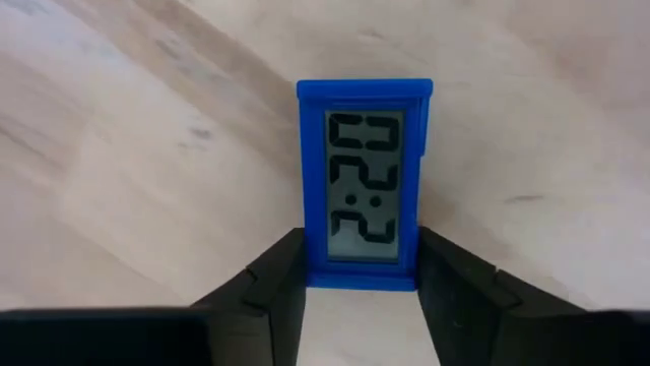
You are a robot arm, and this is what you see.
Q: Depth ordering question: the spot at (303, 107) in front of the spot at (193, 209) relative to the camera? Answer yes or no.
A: Yes.
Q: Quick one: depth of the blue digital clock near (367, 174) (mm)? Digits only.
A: 92
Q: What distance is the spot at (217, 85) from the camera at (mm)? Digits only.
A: 103
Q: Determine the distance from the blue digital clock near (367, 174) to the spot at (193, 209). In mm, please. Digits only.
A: 65
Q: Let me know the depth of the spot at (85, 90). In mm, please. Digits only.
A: 107
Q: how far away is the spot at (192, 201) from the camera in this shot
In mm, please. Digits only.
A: 116
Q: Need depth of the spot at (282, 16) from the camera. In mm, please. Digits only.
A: 95
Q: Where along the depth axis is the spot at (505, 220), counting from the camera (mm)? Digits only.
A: 106
